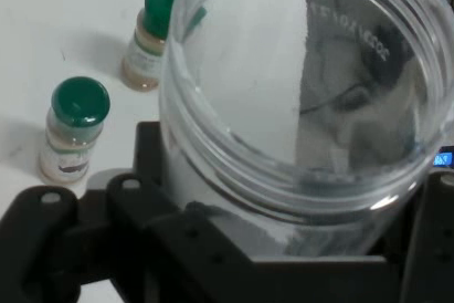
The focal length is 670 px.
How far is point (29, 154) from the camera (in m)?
0.50
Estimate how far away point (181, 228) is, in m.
0.12
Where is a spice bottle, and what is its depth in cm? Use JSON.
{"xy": [78, 111], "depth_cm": 41.2}
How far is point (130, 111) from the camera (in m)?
0.54
